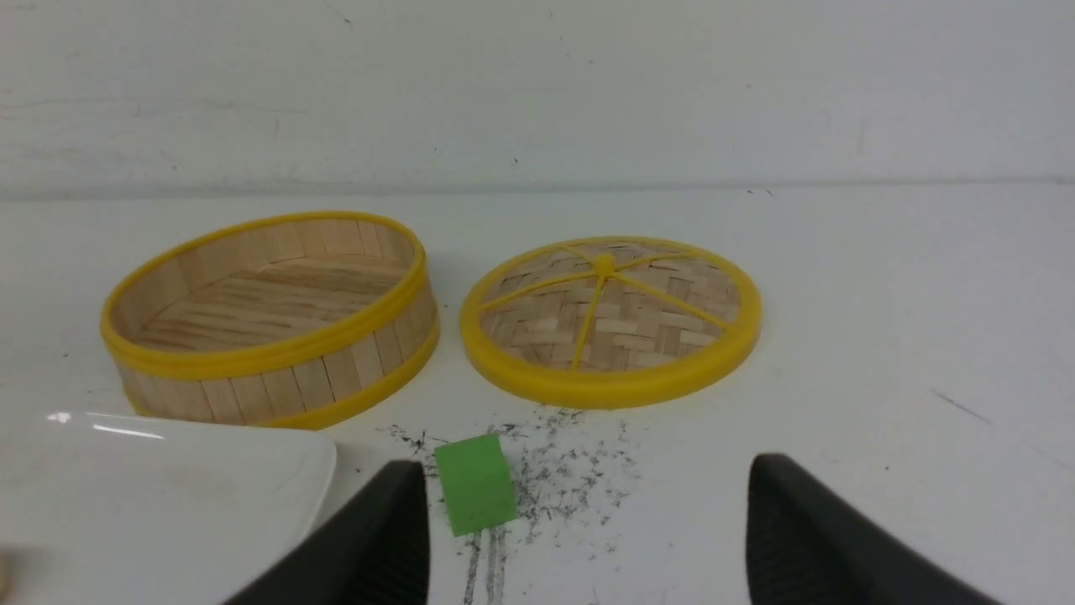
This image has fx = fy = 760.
<question>What depth would a depth sensor at the camera report for the plate in millimeters? Answer in JSON.</question>
<answer>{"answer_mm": 432}</answer>
<question>need width of the green cube
Measure in millimeters. Answer in JSON.</question>
<answer>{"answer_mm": 34}</answer>
<question>What depth would a depth sensor at the camera report for the basket at (270, 326) in millimeters? Answer in JSON.</question>
<answer>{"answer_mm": 562}</answer>
